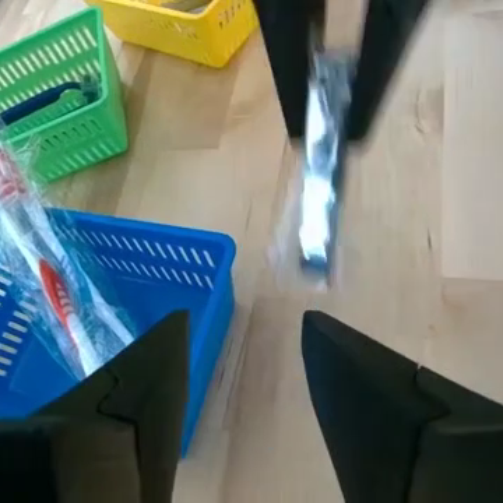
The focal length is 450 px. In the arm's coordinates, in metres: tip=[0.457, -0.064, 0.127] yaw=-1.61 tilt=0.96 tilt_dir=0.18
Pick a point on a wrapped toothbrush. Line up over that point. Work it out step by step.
Wrapped toothbrush: at (44, 273)
Going straight down, the gripper lands at: (310, 438)
Error right in the picture ~ -0.114 m
Error up in the picture ~ 0.071 m
Picture right, in the arm's axes = (cos(yaw), sin(yaw)) = (cos(-1.61), sin(-1.61)) = (-0.039, -0.999)
Picture up, in the arm's axes = (-sin(yaw), cos(yaw)) = (0.999, -0.039)
Move = error right * picture right + error up * picture up = -0.114 * (-0.039, -0.999) + 0.071 * (0.999, -0.039) = (0.075, 0.111) m
Target = tip + move = (0.457, -0.064) + (0.075, 0.111) = (0.532, 0.047) m
Distance to move = sqrt(0.075**2 + 0.111**2) = 0.134 m
Lined up to begin with (within 0.02 m)? 0.134 >= 0.02, so no
